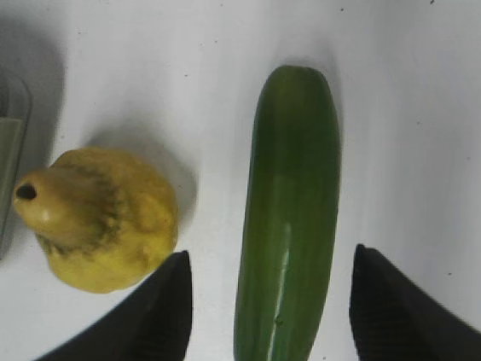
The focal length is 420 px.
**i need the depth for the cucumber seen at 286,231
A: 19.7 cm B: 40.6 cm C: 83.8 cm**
A

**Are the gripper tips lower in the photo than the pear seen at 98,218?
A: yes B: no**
A

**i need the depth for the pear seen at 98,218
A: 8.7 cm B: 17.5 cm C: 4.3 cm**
B

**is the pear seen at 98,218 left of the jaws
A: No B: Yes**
B

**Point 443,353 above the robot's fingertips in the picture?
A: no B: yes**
A

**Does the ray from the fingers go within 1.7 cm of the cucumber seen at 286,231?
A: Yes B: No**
B

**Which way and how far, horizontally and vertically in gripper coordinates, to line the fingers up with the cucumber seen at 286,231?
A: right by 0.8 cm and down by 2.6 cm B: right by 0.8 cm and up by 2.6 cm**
A

